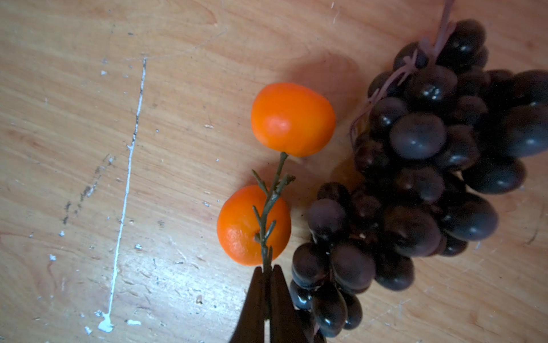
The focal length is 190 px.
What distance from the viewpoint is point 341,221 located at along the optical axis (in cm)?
8.4

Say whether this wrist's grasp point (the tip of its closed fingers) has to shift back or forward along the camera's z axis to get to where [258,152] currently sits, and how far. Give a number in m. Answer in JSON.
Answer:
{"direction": "forward", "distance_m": 0.033}

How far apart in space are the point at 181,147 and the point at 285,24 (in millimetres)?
100

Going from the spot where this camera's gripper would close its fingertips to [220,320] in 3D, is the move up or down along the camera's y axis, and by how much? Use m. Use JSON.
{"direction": "down", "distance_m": 0.053}

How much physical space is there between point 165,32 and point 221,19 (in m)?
0.037

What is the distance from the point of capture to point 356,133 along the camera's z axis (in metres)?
0.125

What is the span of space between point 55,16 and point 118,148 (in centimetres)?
8.9

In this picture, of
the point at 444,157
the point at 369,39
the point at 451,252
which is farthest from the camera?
the point at 369,39

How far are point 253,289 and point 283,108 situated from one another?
75 millimetres

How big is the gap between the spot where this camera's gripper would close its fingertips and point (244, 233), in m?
0.022

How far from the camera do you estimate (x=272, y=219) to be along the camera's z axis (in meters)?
0.105

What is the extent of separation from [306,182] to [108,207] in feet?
0.448

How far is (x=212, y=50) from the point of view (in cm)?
12.4

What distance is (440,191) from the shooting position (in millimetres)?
72

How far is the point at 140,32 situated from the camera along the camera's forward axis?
4.90 inches

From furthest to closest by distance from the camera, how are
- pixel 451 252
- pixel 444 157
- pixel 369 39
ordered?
1. pixel 369 39
2. pixel 451 252
3. pixel 444 157

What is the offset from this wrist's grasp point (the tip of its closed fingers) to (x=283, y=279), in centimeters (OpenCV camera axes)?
(0.8, -0.5, -1.2)

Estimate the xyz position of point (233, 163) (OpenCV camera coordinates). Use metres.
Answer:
(-0.023, -0.001, 0.129)

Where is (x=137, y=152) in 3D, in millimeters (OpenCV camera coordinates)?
(-88, -8, 130)

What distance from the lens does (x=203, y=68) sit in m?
0.125

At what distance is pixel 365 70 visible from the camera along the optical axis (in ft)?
0.401

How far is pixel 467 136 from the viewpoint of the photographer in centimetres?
7.3

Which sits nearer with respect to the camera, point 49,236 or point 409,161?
point 409,161

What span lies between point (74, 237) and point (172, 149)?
9.2cm

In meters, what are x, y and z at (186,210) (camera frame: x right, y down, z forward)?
(-0.056, 0.029, 0.132)

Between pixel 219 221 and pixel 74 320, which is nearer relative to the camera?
pixel 219 221

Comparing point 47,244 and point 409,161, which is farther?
point 47,244
